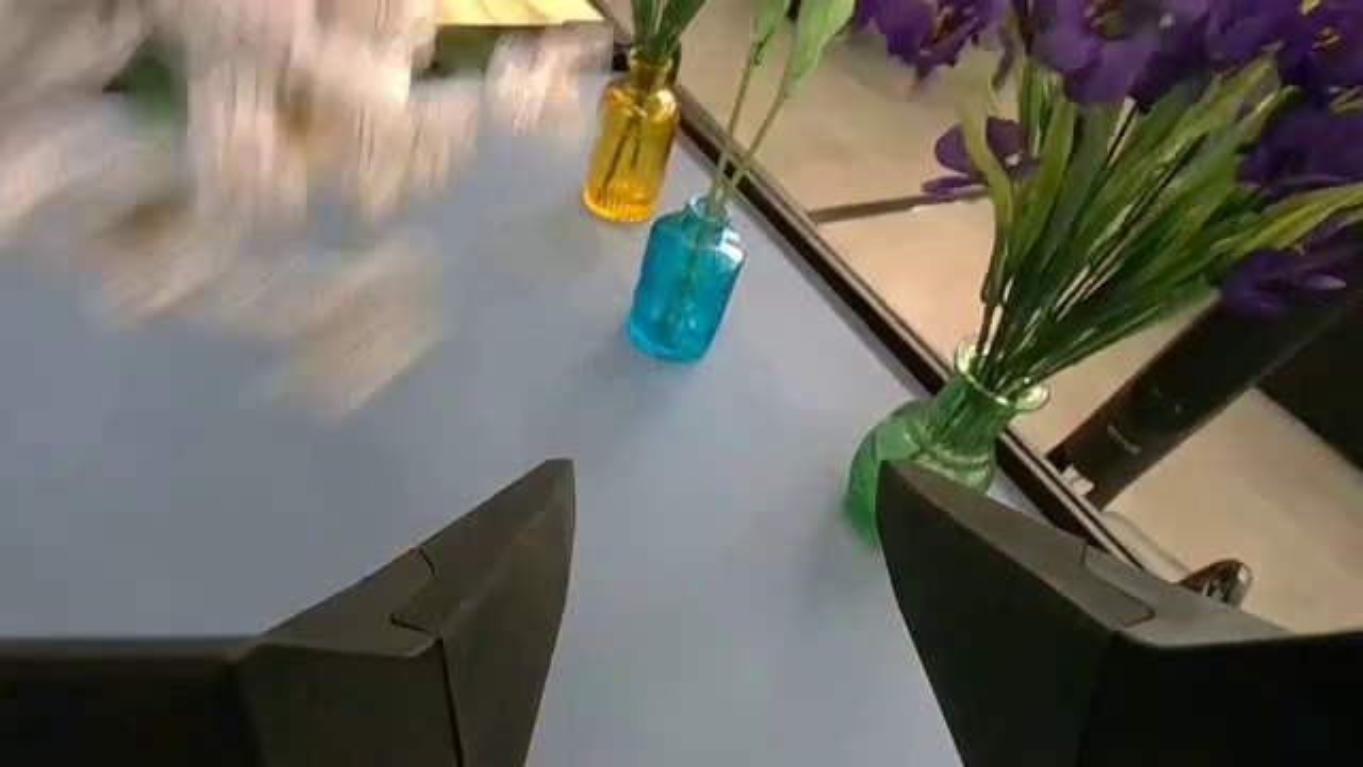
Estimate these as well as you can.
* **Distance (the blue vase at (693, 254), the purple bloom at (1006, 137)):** 8 in
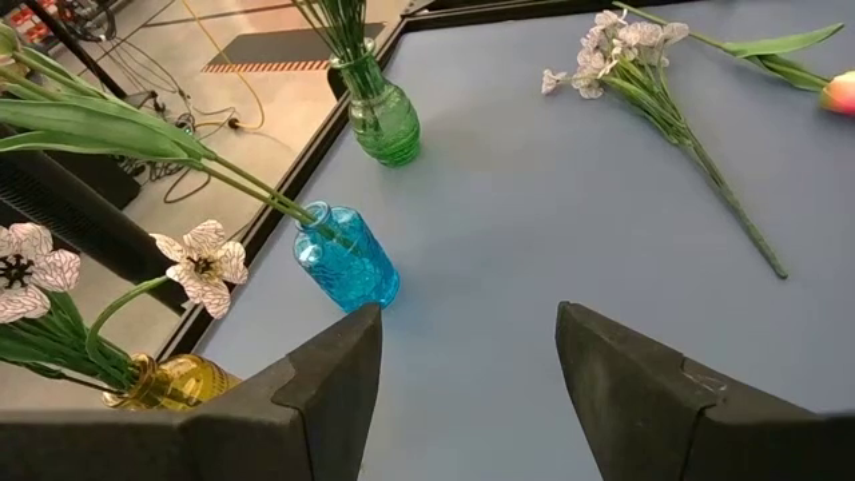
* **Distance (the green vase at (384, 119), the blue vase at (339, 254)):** 7 in
